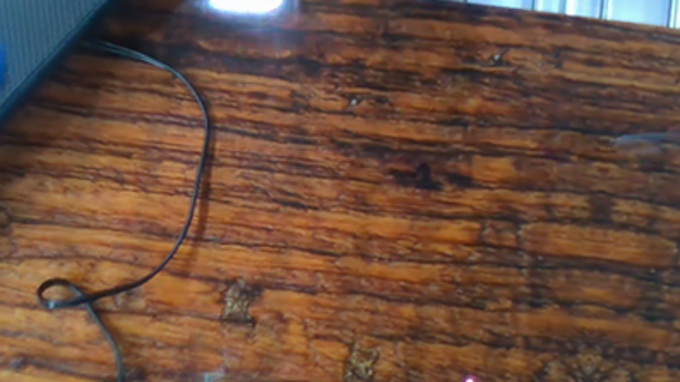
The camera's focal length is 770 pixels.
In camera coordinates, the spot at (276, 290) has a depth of 16.9 in.
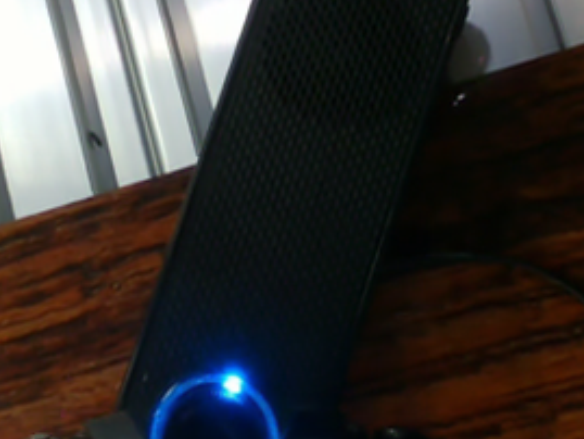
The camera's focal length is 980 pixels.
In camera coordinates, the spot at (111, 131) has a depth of 13.7 in.
